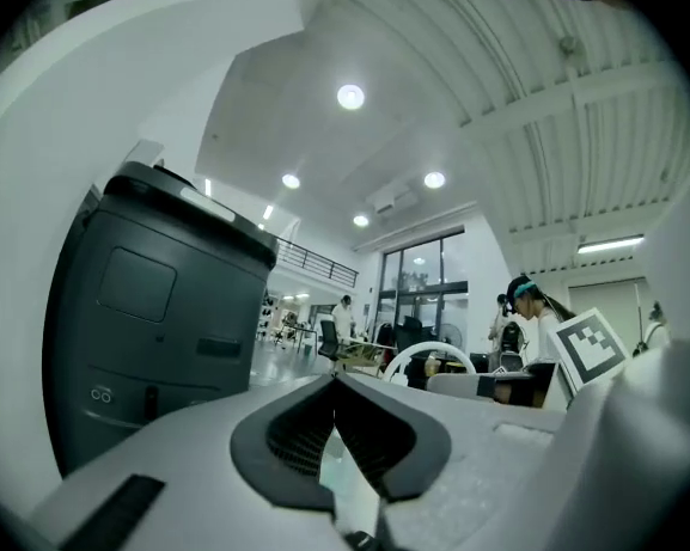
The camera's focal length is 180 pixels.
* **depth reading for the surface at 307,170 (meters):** 4.6
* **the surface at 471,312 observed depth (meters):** 3.8
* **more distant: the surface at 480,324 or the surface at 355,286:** surface at 355,286
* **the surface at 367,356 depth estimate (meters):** 2.8
